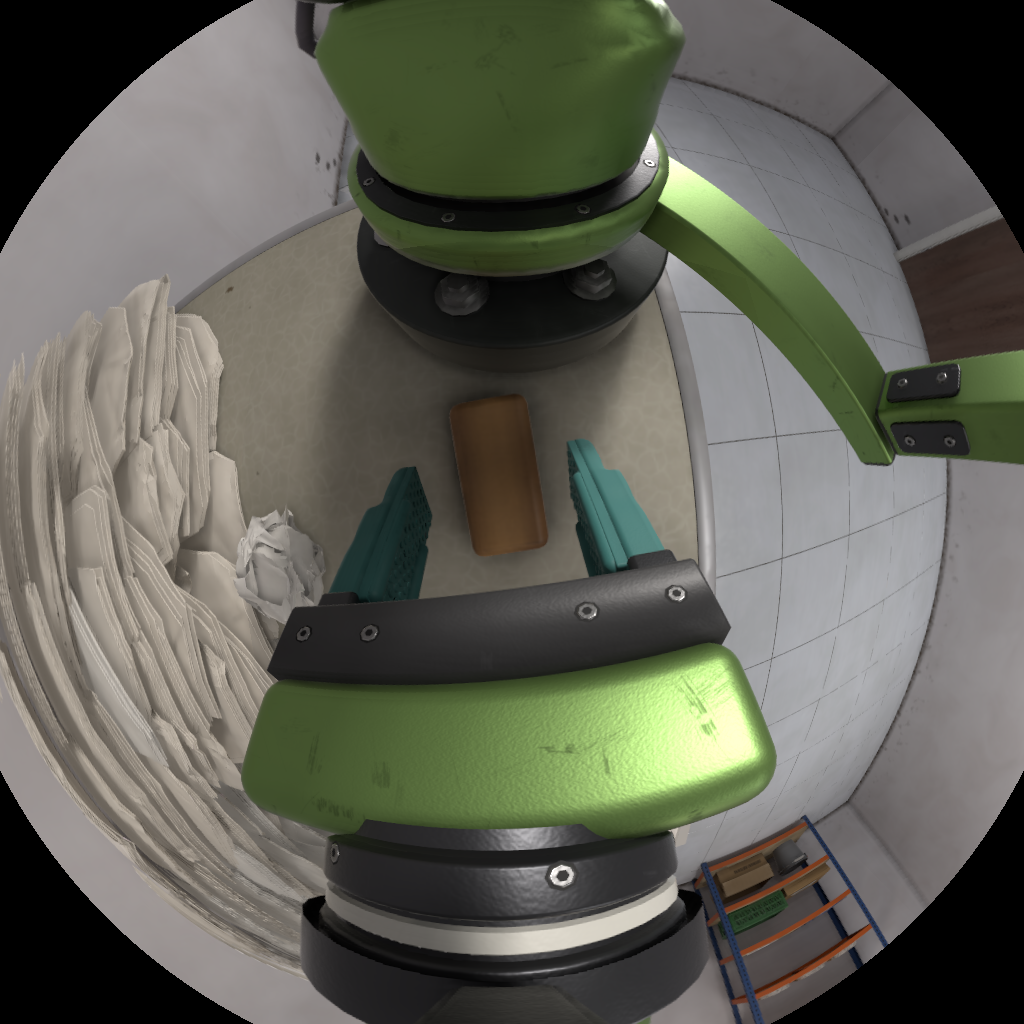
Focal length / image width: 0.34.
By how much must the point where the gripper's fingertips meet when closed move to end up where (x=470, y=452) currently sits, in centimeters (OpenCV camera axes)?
(-1.3, -1.5, 1.3)

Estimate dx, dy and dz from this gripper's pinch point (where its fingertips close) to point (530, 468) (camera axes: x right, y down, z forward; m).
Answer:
(0.016, -0.007, 0.013)

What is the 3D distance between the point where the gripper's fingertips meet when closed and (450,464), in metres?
0.052

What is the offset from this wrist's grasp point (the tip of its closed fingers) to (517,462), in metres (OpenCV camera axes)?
(0.010, -0.010, 0.013)

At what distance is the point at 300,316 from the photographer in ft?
0.601

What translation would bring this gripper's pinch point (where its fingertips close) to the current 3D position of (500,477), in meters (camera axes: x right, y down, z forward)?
(0.002, -0.002, 0.014)

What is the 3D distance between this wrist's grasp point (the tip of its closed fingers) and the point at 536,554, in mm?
65

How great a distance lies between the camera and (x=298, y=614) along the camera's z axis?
0.069 meters

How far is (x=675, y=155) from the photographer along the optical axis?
0.694 meters

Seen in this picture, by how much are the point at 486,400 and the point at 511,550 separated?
0.076 meters

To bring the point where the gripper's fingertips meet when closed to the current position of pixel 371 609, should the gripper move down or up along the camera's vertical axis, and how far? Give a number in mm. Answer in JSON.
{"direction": "down", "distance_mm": 35}

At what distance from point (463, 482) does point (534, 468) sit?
0.036m

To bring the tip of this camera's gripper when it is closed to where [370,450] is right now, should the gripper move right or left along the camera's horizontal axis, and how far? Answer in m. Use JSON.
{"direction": "left", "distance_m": 0.078}

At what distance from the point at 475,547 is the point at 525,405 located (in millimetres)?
75

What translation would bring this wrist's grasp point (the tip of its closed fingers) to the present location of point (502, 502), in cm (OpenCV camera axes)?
(0.3, 1.0, 1.6)

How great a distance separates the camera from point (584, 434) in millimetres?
190

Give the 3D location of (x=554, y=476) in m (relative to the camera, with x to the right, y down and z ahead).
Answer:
(0.024, -0.020, 0.194)

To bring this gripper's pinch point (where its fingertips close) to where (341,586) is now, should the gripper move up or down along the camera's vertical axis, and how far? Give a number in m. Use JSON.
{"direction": "down", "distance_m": 0.036}

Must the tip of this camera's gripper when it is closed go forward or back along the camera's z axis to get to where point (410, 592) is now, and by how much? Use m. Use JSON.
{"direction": "back", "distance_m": 0.037}

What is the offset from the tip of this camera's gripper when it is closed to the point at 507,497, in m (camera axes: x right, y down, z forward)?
(0.005, 0.007, 0.015)
